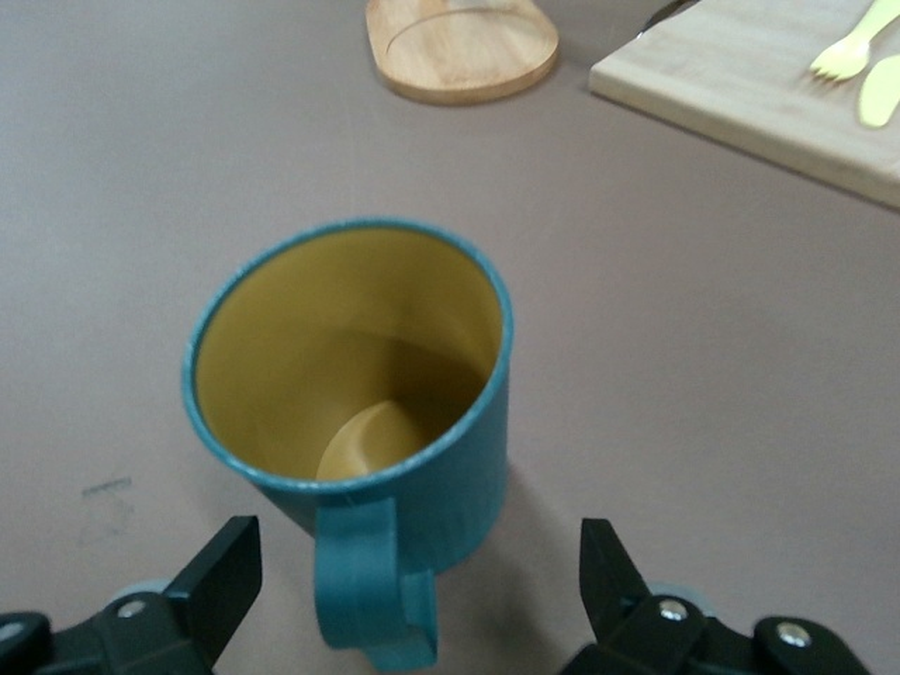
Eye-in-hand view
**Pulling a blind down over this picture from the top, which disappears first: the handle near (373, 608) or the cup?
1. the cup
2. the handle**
1

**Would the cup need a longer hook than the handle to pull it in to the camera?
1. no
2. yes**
2

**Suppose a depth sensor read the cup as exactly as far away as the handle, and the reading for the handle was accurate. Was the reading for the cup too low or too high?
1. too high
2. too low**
2

